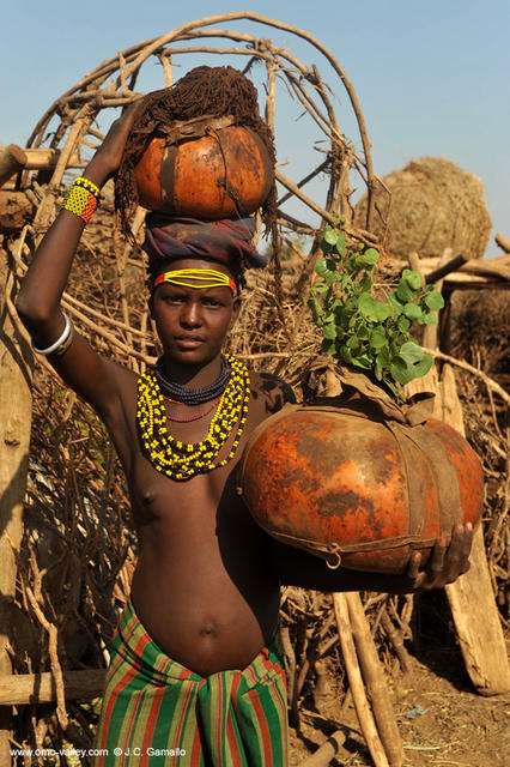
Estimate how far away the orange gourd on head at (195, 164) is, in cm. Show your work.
Edges: (133, 170), (274, 170)
Real size ~ 37.8 cm
Apparent size = 274 - 133 = 141 px
Focal length ~ 790 px
Depth = focal length * real size / apparent size = 790 * 37.8 / 141 = 211.8 cm
